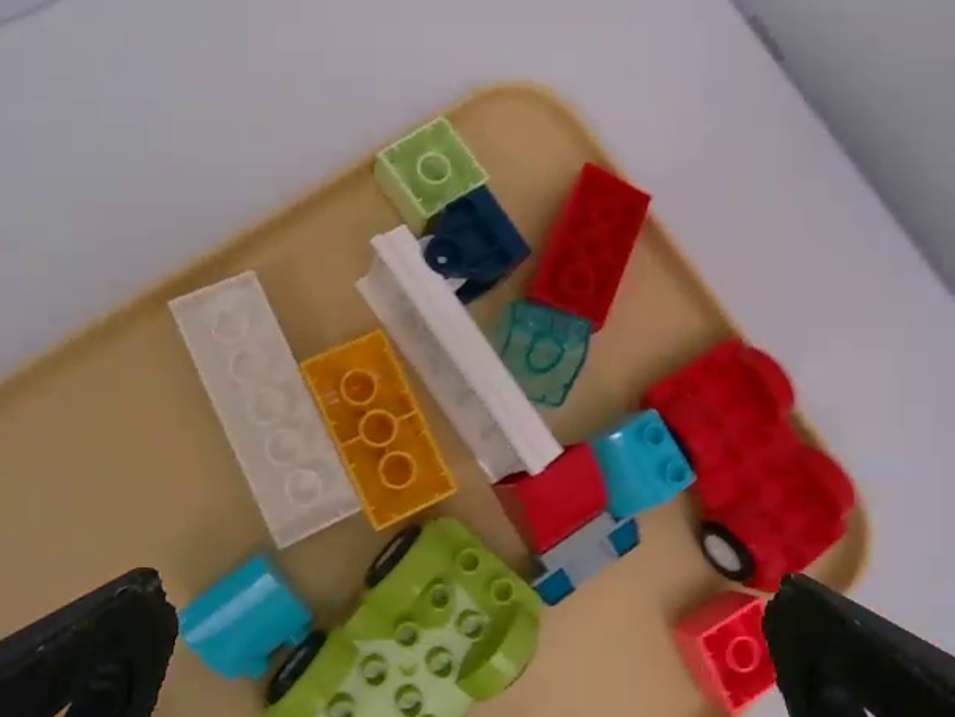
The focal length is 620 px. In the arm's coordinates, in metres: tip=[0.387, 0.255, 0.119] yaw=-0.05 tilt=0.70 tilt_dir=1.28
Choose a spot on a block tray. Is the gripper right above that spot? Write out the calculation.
Block tray: at (89, 408)
Spot straight below the gripper: (397, 562)
Offset right in the picture ~ -0.112 m
Offset up in the picture ~ 0.052 m
Picture right, in the arm's axes = (cos(yaw), sin(yaw)) = (cos(-0.05), sin(-0.05)) = (0.999, -0.050)
Picture up, in the arm's axes = (-sin(yaw), cos(yaw)) = (0.050, 0.999)
Move = offset right * picture right + offset up * picture up = -0.112 * (0.999, -0.050) + 0.052 * (0.050, 0.999) = (-0.109, 0.058) m
Goal = tip + move = (0.387, 0.255) + (-0.109, 0.058) = (0.278, 0.313) m
Distance to move = sqrt((-0.109)**2 + 0.058**2) = 0.123 m
Lined up (within 0.02 m)? 0.123 >= 0.02, so no
